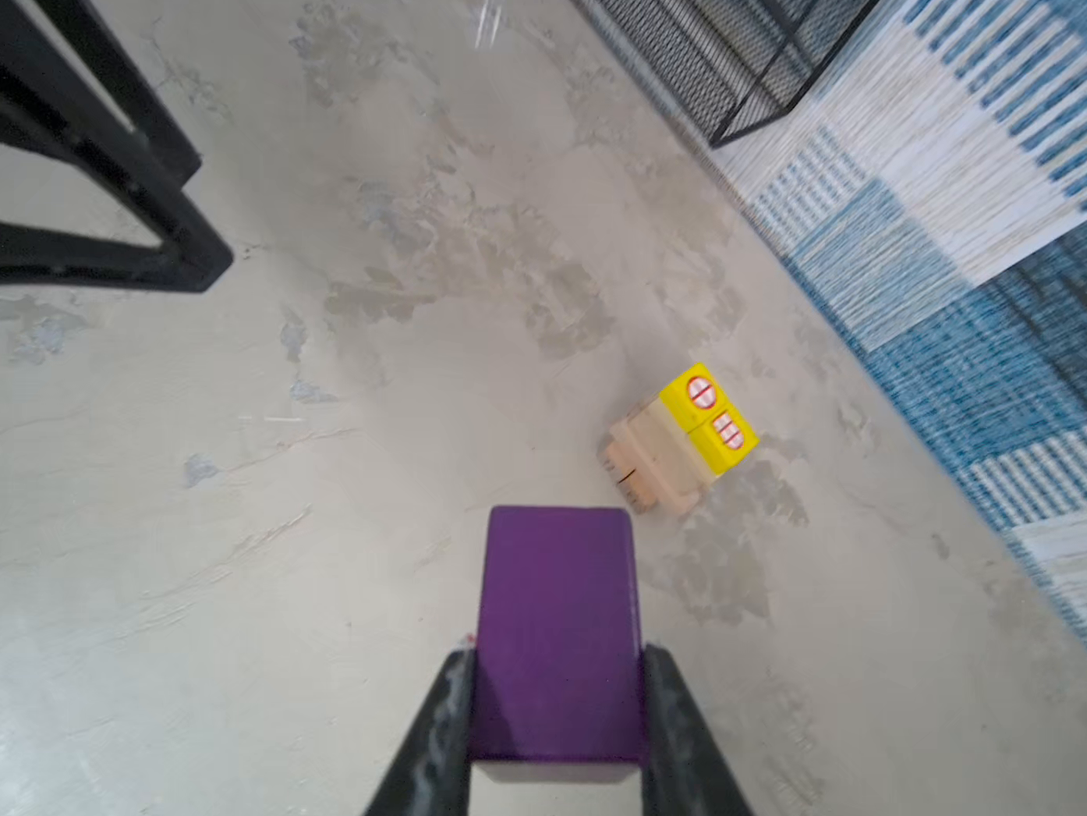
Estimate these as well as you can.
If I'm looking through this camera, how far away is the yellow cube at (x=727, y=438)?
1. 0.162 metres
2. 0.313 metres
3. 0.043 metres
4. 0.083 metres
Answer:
2
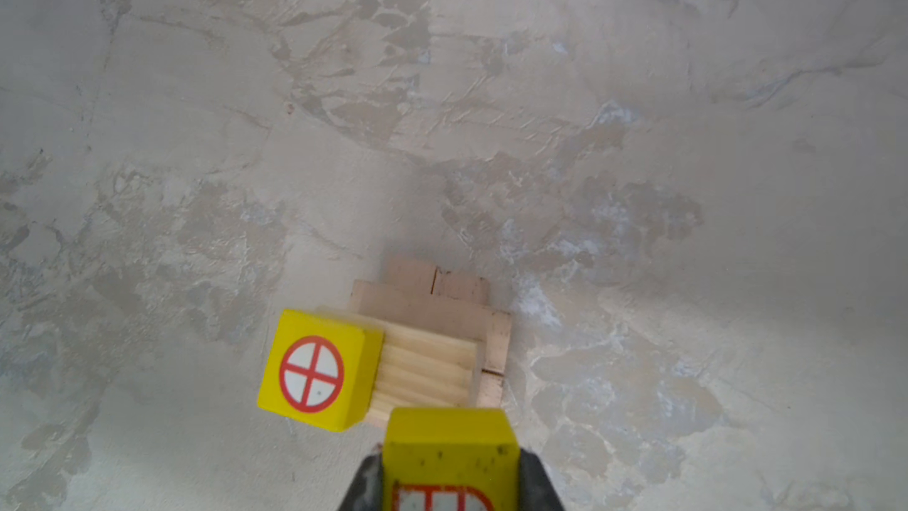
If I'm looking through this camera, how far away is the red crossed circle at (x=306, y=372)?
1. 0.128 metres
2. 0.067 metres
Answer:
1
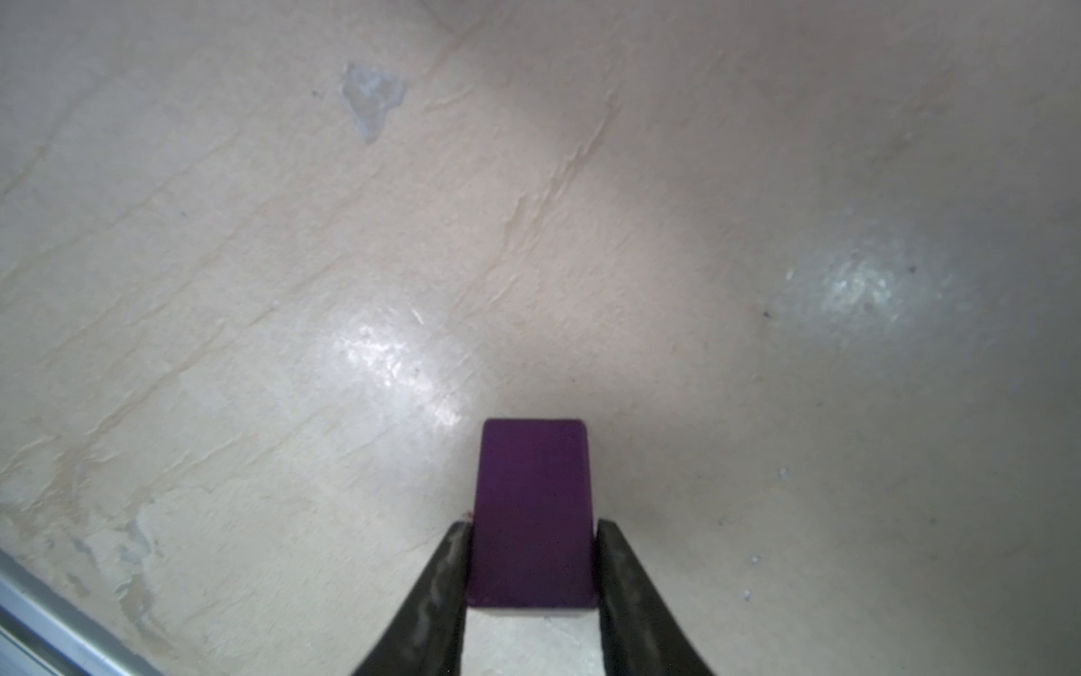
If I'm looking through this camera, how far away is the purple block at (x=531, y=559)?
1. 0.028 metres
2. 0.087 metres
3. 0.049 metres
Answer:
2
